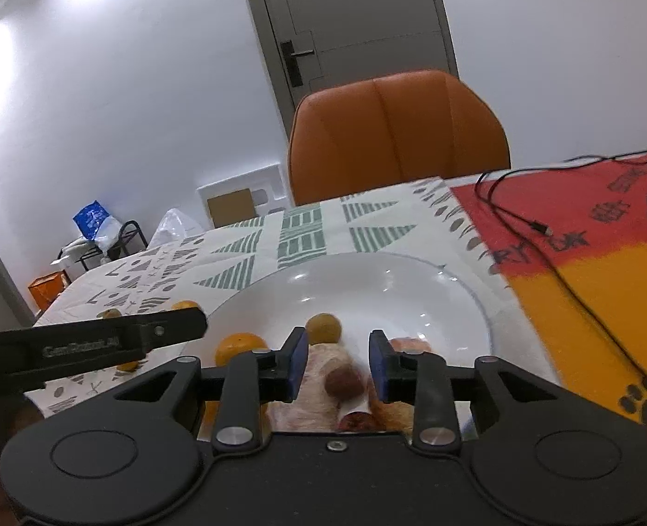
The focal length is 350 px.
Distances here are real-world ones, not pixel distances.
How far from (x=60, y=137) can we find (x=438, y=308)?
2.242m

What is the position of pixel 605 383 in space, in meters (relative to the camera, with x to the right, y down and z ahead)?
(0.174, 0.077, 0.152)

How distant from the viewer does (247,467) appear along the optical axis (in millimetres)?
50

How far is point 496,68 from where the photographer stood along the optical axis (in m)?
1.036

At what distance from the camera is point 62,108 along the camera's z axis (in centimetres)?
144.0

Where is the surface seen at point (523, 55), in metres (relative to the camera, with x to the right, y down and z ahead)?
(0.631, -0.656, 0.815)

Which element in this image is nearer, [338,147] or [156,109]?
[338,147]

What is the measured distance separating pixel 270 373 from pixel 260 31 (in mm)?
1673

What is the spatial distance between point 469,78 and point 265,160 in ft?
3.447

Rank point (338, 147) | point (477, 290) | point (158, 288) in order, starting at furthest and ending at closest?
point (338, 147)
point (158, 288)
point (477, 290)

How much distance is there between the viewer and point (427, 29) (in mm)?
1297

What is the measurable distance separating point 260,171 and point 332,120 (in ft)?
3.402

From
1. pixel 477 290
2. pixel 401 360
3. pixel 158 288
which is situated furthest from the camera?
pixel 158 288

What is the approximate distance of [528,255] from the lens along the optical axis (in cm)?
28.1

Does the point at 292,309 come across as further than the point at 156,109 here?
No

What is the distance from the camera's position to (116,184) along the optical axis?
168.8 centimetres

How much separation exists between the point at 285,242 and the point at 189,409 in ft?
1.134

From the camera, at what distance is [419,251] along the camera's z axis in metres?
0.321

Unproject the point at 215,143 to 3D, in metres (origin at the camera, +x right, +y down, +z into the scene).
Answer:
(-0.543, -0.592, 1.597)

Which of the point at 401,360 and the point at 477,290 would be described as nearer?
the point at 401,360

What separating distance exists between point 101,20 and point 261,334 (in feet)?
6.584

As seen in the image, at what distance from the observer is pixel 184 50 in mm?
1353

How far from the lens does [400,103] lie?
0.687 m
